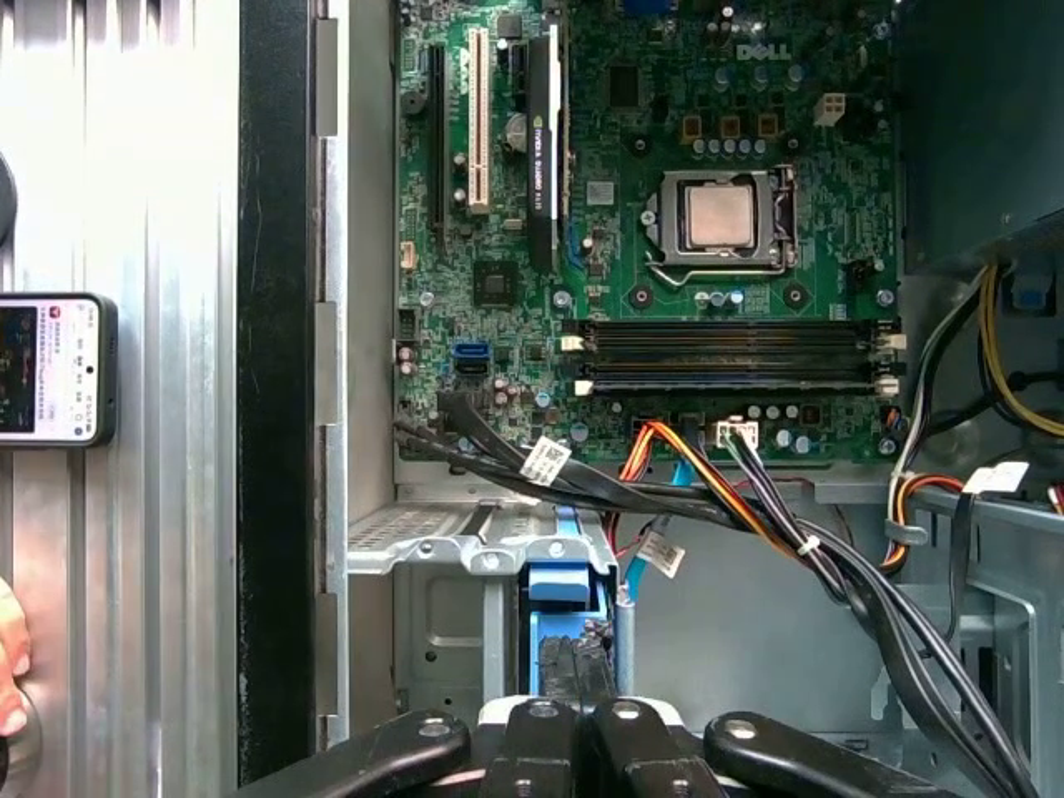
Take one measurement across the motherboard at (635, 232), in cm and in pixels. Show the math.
Physical size ≈ 24.3 cm
Edge pixels: (399, 232), (896, 232)
Size in pixels = 896 - 399 = 497 px
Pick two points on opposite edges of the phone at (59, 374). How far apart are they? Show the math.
Physical size ≈ 7.8 cm
Edge pixels: (59, 293), (59, 446)
Size in pixels = 446 - 293 = 153 px
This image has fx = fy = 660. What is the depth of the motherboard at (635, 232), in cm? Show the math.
Distance from the camera = focal length × physical size / size in pixels = 660 × 24.3 / 497 = 32.3 cm
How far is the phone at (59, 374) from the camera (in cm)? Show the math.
Distance from the camera = focal length × physical size / size in pixels = 660 × 7.8 / 153 = 33.6 cm
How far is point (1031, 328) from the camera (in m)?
0.326
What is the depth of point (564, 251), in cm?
31.8
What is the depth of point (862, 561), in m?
0.263
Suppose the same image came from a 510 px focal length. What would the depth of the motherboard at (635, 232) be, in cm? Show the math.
Distance from the camera = focal length × physical size / size in pixels = 510 × 24.3 / 497 = 24.9 cm
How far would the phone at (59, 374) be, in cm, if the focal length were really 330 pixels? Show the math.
Distance from the camera = focal length × physical size / size in pixels = 330 × 7.8 / 153 = 16.8 cm
